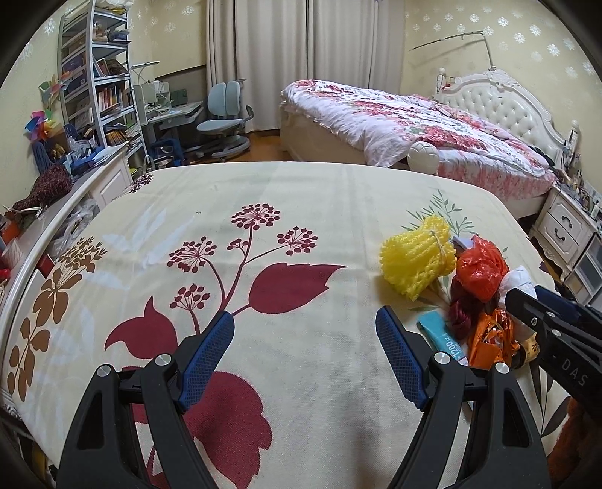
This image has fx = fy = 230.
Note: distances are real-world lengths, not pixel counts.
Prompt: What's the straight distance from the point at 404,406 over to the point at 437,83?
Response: approx. 3.367 m

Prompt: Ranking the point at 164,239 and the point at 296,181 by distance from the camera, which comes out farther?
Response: the point at 296,181

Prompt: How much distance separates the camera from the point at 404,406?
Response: approx. 0.117 m

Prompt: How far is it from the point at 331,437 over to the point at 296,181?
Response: approx. 0.315 m

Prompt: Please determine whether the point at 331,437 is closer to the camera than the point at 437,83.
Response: yes

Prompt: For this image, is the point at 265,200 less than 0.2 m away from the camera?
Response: no

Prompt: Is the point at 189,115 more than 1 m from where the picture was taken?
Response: yes

